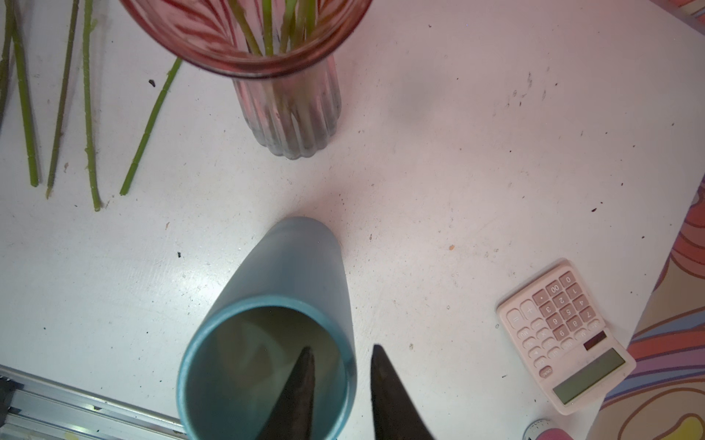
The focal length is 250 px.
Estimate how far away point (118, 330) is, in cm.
29.9
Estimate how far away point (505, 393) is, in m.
0.354
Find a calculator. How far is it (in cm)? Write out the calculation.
Location: (574, 356)
Edges: (525, 365), (601, 316)
Size in the image = sqrt((601 - 525)**2 + (365 - 316)**2) = 90 px
Real size ~ 12.1 cm
Distance from the camera = focal length * real size / size in the image = 250 * 12.1 / 90 = 33.6 cm
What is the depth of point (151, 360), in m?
0.305
